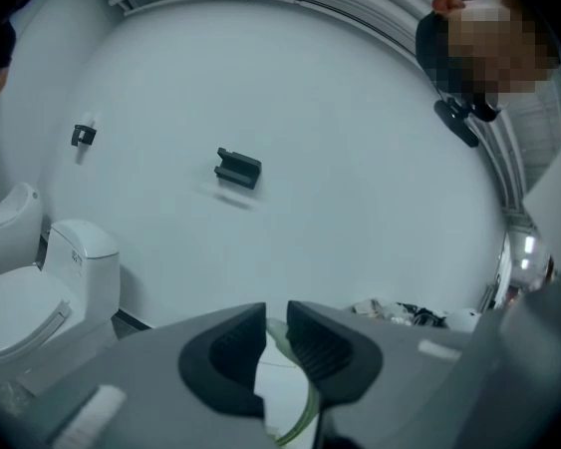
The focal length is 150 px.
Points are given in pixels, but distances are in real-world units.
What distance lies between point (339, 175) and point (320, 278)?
0.488 m

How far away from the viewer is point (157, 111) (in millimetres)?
524

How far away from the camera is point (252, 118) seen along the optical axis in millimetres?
585

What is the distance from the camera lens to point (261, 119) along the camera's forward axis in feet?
1.934

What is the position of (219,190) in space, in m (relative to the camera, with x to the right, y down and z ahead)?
(-0.257, -0.148, 0.602)

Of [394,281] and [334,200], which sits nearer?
[334,200]

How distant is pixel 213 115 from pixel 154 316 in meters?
1.106

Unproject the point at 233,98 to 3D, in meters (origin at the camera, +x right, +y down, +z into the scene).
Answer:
(-0.211, -0.591, 0.566)

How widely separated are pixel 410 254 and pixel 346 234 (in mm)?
478

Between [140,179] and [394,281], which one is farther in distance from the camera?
[394,281]

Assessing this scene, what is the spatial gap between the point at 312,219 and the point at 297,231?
8.7 centimetres

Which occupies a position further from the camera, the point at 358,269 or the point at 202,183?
the point at 358,269

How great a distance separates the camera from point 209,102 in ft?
1.822

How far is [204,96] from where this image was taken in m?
0.549

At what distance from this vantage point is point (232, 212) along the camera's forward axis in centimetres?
61.6

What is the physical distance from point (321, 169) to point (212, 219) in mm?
520

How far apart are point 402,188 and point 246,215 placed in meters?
0.816

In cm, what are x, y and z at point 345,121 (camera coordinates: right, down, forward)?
(31.7, -50.3, 62.5)

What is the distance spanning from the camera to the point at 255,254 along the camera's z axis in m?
0.640

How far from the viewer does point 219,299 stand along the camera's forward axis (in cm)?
64.2

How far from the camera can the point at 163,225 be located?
58.7 centimetres
